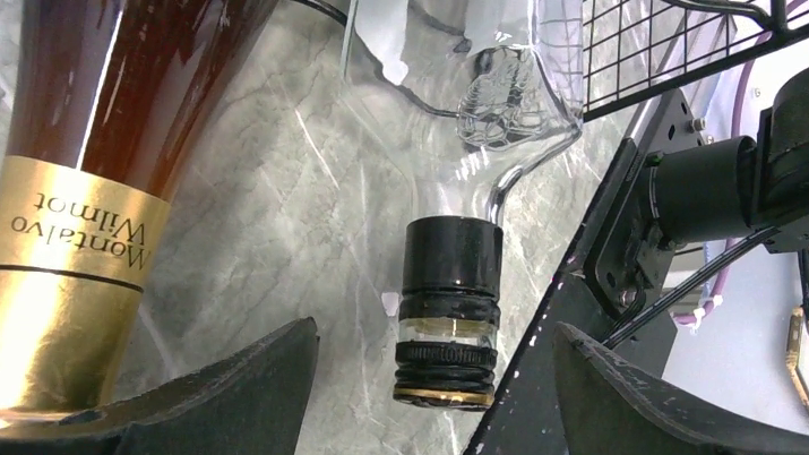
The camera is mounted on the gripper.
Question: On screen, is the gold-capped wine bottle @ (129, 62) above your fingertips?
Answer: Yes.

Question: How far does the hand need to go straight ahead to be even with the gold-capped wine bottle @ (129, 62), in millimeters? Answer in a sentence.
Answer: Only counting the approach direction, the gold-capped wine bottle @ (129, 62) is forward of the fingertip plane by 15 millimeters.

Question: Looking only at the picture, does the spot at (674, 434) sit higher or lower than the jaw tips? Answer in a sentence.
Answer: In the picture, the spot at (674, 434) appears lower than the jaw tips.

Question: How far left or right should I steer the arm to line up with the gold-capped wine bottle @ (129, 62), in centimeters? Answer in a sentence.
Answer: For the fingers to line up with the gold-capped wine bottle @ (129, 62), the hand should shift 6.1 centimeters left.

